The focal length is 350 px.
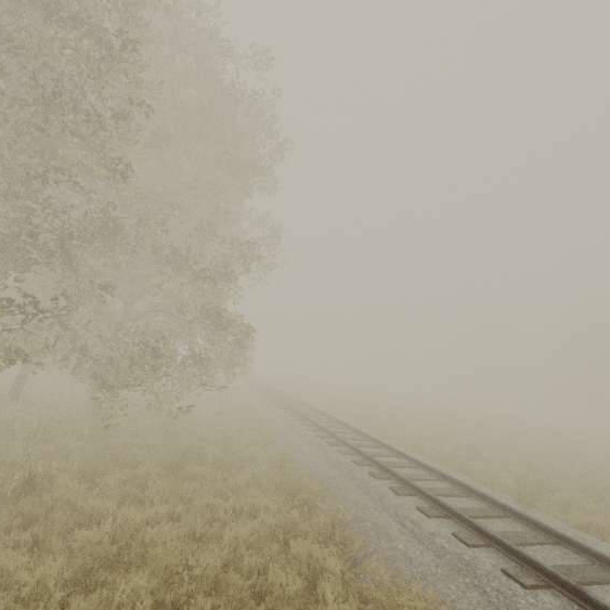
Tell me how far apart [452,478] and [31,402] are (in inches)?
558

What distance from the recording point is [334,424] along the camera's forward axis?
16.6m

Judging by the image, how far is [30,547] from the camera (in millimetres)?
5678

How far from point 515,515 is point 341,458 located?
465 cm

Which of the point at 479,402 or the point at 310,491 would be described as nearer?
the point at 310,491

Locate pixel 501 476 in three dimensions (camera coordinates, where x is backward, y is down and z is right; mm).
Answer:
(-12109, 5922, 6851)

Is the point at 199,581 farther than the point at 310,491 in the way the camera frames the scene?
No

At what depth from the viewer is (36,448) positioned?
8547 mm

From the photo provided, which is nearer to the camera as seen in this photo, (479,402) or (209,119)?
(209,119)

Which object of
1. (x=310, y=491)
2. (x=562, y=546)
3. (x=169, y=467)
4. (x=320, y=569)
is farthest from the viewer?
(x=169, y=467)

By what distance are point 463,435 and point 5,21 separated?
979 inches

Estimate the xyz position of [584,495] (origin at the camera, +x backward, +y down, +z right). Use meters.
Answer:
(-10.27, 5.64, 8.33)

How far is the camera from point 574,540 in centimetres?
611

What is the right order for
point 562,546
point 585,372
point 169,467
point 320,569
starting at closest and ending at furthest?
point 320,569 → point 562,546 → point 169,467 → point 585,372

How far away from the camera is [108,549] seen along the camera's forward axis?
5.18 meters

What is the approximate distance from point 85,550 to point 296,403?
1816 centimetres

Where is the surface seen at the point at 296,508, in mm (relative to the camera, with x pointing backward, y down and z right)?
(-7763, 4389, -166)

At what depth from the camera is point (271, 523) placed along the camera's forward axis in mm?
6266

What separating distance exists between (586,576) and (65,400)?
700 inches

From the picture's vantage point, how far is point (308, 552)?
5.57 meters

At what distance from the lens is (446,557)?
224 inches
